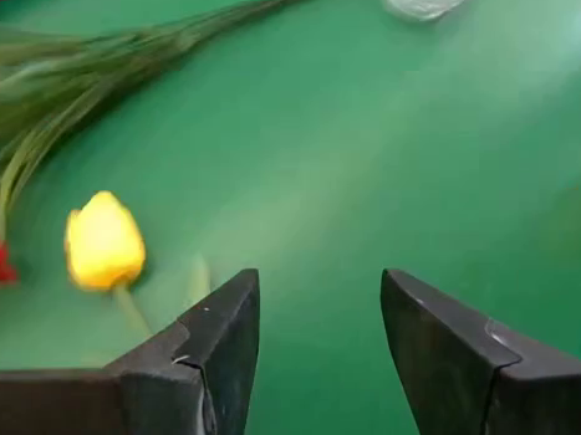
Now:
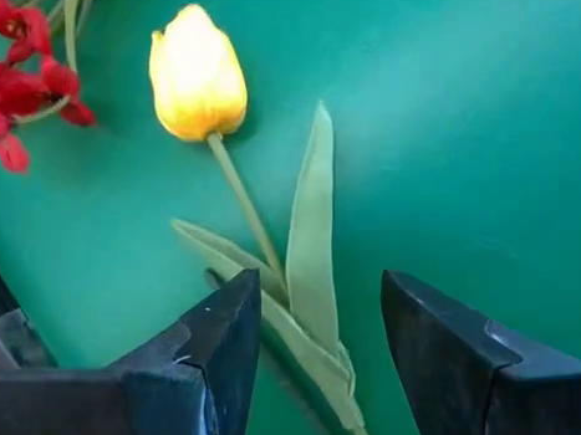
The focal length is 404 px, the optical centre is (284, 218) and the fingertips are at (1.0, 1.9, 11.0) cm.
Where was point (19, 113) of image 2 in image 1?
out of view
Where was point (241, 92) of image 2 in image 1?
[141, 250]
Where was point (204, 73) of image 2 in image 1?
[113, 236]
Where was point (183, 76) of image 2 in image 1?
[97, 238]
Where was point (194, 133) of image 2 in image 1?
[104, 282]
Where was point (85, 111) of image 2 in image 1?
[9, 272]
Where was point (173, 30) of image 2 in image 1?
[89, 207]
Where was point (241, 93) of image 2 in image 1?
[141, 251]
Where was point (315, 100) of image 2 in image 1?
[194, 252]
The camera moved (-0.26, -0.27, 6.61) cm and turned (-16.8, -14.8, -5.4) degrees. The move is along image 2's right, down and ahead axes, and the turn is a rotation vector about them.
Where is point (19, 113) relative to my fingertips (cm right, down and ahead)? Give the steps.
Same point in image 1: out of view, so can't triangulate
Depth ≈ 14.2 cm
Right of the camera = (x - centre x) * depth / focal length = (19 - 284) * 14.2 / 404 = -9.3 cm
Down from the camera = (y - centre y) * depth / focal length = (113 - 218) * 14.2 / 404 = -3.7 cm
From the fingertips = (right, down, depth) - fingertips = (-9.3, -3.7, 14.2) - (1.0, 1.9, 11.0) = (-10.3, -5.6, 3.2) cm
Between the fingers? no
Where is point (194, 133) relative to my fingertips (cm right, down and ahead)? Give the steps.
Same point in image 1: (104, 282)
Lens distortion: small
With the camera's turn undone = (104, 282) rotated by (16.8, 14.8, 5.4) degrees = (219, 151)
Shift in x = 219 - 194 = 25 px
Pixels from centre = 219 - 284 = -65 px
Depth = (focal length * move right - pixels from centre * move ahead) / shift = (404 * (-0.26) - (-65) * 6.61) / 25 = (-105.04 - (-429.65)) / 25 = 324.61 / 25 = 13.0 cm
Right of the camera = (x - centre x) * depth / focal length = (194 - 284) * 13.0 / 404 = -2.9 cm
Down from the camera = (y - centre y) * depth / focal length = (133 - 218) * 13.0 / 404 = -2.7 cm
From the fingertips = (right, down, depth) - fingertips = (-2.9, -2.7, 13.0) - (1.0, 1.9, 11.0) = (-3.9, -4.6, 2.0) cm
Between the fingers? no
